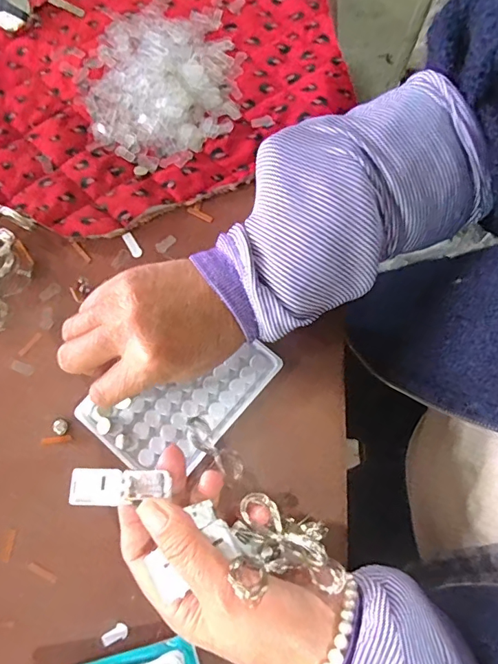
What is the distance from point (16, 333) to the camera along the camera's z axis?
360mm

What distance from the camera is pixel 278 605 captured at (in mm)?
234

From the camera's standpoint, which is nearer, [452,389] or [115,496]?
[115,496]

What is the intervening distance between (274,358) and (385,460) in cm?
31.8

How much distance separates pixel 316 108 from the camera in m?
0.41

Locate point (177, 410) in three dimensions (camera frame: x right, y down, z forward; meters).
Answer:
(-0.053, 0.058, 0.339)

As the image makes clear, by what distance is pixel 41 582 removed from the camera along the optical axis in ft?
1.02

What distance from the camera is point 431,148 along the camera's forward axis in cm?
28.4

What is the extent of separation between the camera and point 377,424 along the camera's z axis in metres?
0.59

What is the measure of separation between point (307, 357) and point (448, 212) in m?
0.13

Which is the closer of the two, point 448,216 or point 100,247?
point 448,216

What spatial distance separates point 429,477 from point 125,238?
0.33 meters

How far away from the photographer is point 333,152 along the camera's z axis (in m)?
0.28

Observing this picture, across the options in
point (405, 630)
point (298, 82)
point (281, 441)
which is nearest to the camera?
point (405, 630)

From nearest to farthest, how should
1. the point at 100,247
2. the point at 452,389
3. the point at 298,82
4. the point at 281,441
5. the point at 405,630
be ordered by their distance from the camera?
the point at 405,630 < the point at 452,389 < the point at 281,441 < the point at 100,247 < the point at 298,82

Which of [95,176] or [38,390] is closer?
[38,390]

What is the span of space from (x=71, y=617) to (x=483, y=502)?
286mm

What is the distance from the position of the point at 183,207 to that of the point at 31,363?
0.17 meters

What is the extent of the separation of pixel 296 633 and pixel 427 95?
30.7cm

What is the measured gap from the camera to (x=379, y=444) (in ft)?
1.94

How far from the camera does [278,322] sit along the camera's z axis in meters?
0.29

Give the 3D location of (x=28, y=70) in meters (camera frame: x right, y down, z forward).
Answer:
(-0.202, -0.239, 0.423)

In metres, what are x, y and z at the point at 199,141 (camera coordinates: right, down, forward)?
(-0.042, -0.162, 0.399)
